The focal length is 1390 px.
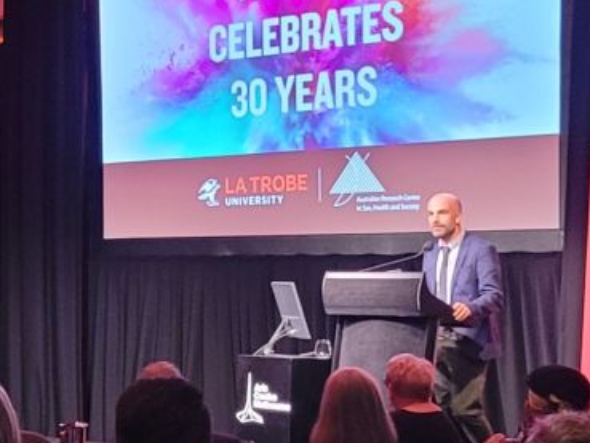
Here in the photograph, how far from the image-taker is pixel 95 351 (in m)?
9.80

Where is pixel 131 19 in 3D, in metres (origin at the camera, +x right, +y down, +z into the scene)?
(-1.06, -1.31, 9.02)

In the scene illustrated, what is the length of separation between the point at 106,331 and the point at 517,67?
3.94 m

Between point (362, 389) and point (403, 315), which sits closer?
point (362, 389)

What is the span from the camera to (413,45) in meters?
7.61

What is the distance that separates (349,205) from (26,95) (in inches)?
125

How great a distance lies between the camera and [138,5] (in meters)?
8.99

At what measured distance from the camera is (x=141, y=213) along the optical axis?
29.4 ft

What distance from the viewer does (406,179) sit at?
7.65 metres

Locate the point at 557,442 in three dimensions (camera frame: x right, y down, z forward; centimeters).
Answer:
(37, 31, 198)

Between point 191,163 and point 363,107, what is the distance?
1.34 metres

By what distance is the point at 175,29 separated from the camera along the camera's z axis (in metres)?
8.72

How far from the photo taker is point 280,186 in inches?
323

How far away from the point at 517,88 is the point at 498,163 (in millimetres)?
403

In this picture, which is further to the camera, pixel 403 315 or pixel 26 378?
pixel 26 378

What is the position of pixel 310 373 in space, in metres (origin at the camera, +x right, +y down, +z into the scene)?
(0.08, 0.75, 6.92)

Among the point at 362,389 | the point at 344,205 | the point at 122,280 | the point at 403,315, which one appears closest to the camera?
the point at 362,389

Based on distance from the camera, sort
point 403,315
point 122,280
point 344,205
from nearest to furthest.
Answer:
point 403,315
point 344,205
point 122,280

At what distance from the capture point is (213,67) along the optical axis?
8.49 m

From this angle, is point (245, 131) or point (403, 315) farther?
point (245, 131)

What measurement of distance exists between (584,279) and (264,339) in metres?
2.64

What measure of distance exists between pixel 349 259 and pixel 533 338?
4.06ft

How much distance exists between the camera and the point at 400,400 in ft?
16.0
